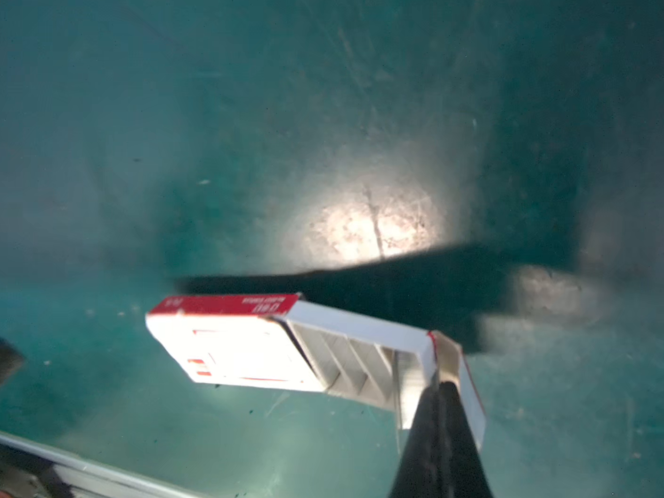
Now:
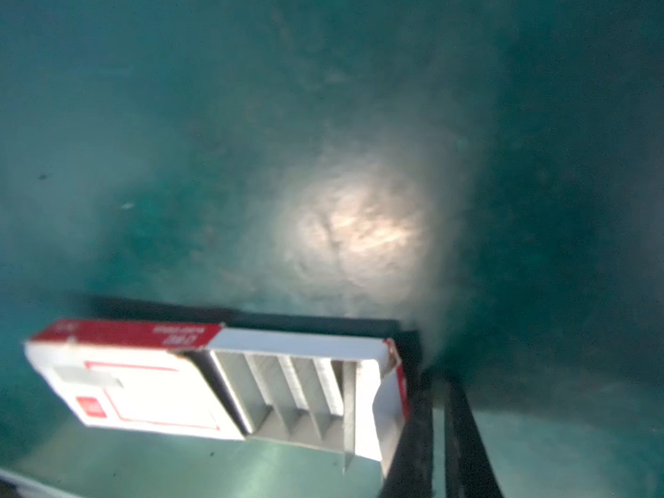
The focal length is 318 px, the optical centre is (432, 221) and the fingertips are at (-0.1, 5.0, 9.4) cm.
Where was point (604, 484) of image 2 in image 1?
[592, 411]
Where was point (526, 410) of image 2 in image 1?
[526, 347]
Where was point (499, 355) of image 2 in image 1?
[504, 298]
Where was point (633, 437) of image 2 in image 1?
[614, 365]
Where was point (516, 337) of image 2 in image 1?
[517, 281]
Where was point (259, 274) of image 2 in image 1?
[309, 236]
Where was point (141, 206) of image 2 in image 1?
[216, 182]
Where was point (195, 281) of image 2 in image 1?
[255, 245]
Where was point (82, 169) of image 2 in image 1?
[172, 153]
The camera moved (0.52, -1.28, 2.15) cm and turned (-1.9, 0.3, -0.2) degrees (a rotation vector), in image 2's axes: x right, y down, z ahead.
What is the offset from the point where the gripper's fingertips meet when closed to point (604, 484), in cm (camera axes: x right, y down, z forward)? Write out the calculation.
Same point in image 1: (592, 411)
Lens distortion: small
With the camera's turn undone = (592, 411) rotated by (1.9, -0.3, 0.2) degrees = (586, 397)
Shift in y = 397 - 484 = -87 px
Pixels from centre = 397 - 221 = 176 px
Depth = (focal length * move down - pixels from centre * move ahead) / shift = (318 * (-1.28) - 176 * 2.15) / (-87) = (-407.04 - 378.4) / (-87) = -785.44 / (-87) = 9.0 cm
Right of the camera ≈ 4.9 cm
Down from the camera ≈ 7.0 cm
From the fingertips = (right, down, depth) - fingertips = (4.9, 7.0, 9.0) - (-0.1, 5.0, 9.4) = (5.0, 2.0, -0.4) cm
Between the fingers? maybe
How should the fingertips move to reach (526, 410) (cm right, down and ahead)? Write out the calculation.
Same point in image 1: (526, 347)
Lens distortion: small
With the camera's turn undone = (526, 347) rotated by (1.9, -0.3, 0.2) degrees = (523, 335)
Shift in y = 335 - 410 = -75 px
Pixels from centre = 335 - 221 = 114 px
Depth = (focal length * move down - pixels from centre * move ahead) / shift = (318 * (-1.28) - 114 * 2.15) / (-75) = (-407.04 - 245.1) / (-75) = -652.14 / (-75) = 8.7 cm
Right of the camera ≈ 2.6 cm
Down from the camera ≈ 4.9 cm
From the fingertips = (right, down, depth) - fingertips = (2.6, 4.9, 8.7) - (-0.1, 5.0, 9.4) = (2.7, -0.1, -0.7) cm
Between the fingers? maybe
